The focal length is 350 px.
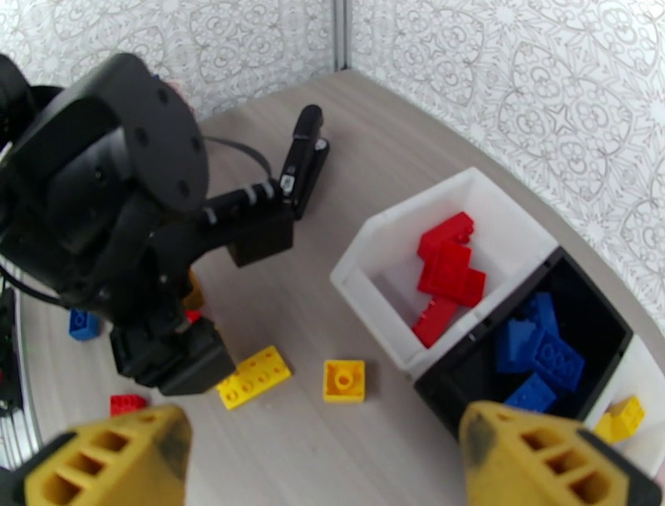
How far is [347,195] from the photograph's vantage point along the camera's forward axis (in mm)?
417

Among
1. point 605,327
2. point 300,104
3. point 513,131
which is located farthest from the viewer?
point 300,104

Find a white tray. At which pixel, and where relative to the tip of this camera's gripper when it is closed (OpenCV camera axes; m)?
(366,280), offset (0.029, -0.029, 0.205)

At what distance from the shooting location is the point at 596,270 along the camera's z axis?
1.122 feet

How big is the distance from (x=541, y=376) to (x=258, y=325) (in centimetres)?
26.4

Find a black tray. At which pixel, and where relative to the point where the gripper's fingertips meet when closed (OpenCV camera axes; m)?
(465, 370), offset (0.121, 0.053, 0.194)

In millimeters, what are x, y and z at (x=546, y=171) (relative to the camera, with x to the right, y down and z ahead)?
(314, -123, 414)

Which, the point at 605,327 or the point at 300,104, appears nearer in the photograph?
the point at 605,327

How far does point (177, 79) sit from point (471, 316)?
603 millimetres

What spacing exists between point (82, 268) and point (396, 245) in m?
0.268

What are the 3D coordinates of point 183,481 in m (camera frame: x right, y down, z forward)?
(-0.044, 0.067, 0.080)

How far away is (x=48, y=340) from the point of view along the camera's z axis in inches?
11.83

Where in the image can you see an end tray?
(653, 369)

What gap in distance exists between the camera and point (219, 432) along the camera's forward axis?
0.259 m

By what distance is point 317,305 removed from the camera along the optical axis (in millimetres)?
332

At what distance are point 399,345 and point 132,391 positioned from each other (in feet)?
0.834

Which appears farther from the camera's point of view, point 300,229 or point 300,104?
point 300,104

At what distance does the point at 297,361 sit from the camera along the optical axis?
0.981ft

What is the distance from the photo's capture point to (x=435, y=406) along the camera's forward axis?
24.1cm

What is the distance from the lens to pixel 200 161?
0.130 meters
